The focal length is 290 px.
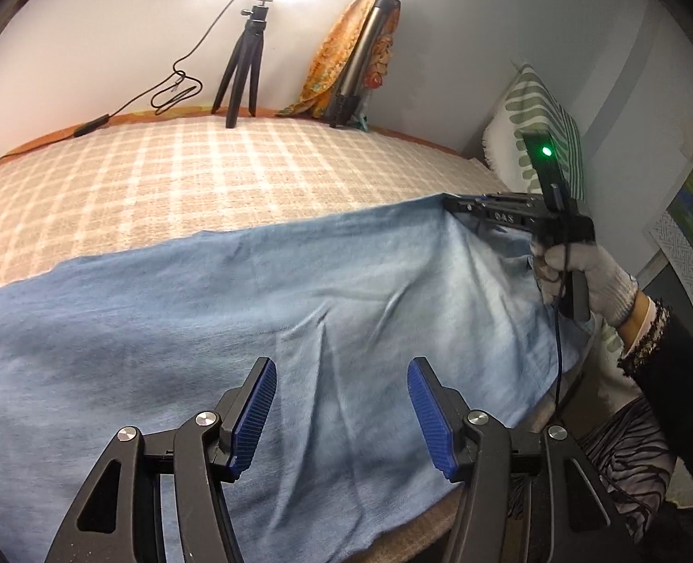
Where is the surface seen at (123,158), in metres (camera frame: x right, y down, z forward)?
(-0.265, -0.150, 0.238)

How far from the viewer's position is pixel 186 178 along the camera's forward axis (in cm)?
24.1

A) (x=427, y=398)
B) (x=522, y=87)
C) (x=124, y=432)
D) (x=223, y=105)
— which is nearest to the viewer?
(x=124, y=432)

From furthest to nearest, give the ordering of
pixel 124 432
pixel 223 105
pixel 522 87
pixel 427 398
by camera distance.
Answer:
pixel 522 87 > pixel 223 105 > pixel 427 398 > pixel 124 432

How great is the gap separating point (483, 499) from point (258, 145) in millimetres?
388

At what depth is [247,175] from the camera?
0.27m

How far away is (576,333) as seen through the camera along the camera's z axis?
0.864ft

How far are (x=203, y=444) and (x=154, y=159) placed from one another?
0.32 meters

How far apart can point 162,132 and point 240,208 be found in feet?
0.75

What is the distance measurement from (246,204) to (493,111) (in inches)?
30.86

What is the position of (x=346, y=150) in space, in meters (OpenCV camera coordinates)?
(0.000, -0.195, 0.393)

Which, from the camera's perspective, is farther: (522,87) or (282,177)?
(522,87)

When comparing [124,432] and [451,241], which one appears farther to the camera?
[451,241]

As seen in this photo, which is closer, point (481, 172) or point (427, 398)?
point (427, 398)

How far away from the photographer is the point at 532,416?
0.20 meters

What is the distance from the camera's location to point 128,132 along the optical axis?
10.86 inches

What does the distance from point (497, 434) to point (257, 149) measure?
36.1 centimetres

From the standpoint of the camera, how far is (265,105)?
411 mm

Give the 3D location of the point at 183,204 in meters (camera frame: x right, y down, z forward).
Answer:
(-0.142, -0.069, 0.214)

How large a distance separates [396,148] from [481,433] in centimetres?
52.0

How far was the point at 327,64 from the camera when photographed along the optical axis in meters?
0.39

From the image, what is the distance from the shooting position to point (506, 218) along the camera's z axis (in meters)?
0.25

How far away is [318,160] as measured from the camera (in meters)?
0.34
